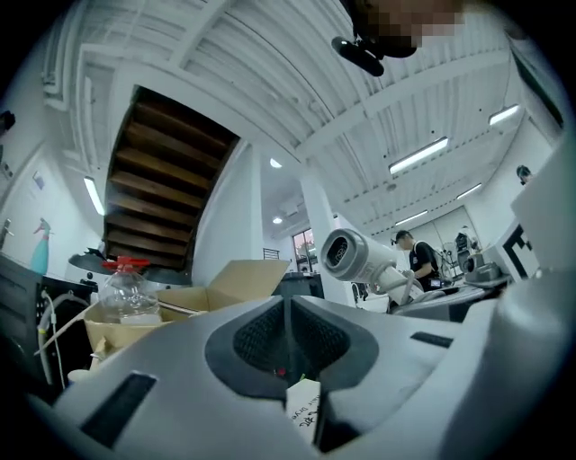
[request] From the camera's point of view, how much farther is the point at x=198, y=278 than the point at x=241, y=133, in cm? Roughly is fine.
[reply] 40
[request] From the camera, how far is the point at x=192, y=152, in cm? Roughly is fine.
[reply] 122
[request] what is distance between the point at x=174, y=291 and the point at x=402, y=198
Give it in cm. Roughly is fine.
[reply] 495
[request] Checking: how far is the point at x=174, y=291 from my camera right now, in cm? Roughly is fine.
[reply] 61
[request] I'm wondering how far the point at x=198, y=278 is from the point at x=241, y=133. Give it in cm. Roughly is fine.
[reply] 190
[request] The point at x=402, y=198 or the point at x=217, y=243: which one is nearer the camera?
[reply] point at x=217, y=243
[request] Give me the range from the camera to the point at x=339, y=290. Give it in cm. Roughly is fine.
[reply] 122
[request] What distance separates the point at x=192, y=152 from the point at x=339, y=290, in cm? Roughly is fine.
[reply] 216
